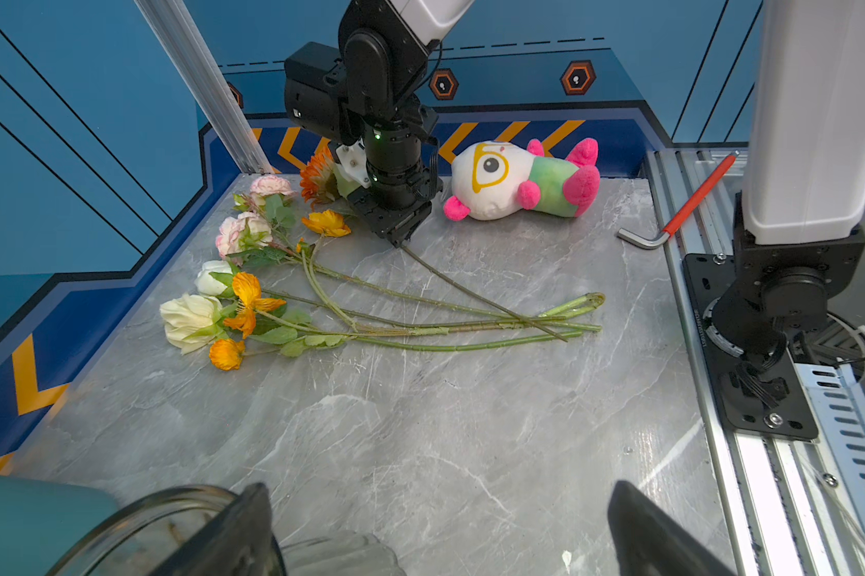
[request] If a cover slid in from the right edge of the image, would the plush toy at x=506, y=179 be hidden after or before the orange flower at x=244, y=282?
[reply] Before.
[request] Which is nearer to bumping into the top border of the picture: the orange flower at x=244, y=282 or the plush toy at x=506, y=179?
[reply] The plush toy.
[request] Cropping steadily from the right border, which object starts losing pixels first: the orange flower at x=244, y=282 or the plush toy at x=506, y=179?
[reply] The plush toy.
